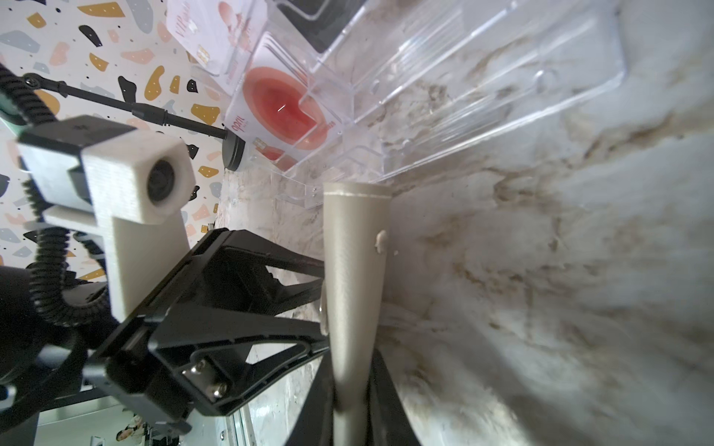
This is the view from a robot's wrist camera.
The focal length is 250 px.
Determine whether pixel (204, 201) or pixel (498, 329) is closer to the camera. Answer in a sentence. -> Comparing how far pixel (204, 201) and pixel (498, 329) are from the camera, the nearer is pixel (498, 329).
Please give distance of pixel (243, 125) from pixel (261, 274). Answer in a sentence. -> distance from pixel (243, 125) to pixel (261, 274) is roughly 9.9 cm
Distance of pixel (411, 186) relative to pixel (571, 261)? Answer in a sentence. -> The Euclidean distance from pixel (571, 261) to pixel (411, 186) measures 7.2 cm.
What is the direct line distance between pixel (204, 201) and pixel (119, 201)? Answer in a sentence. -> Pixel (204, 201) and pixel (119, 201) are 59.8 cm apart.
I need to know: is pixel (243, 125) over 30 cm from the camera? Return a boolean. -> false
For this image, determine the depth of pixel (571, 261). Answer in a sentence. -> Along the camera's viewing axis, pixel (571, 261) is 8.0 cm out.
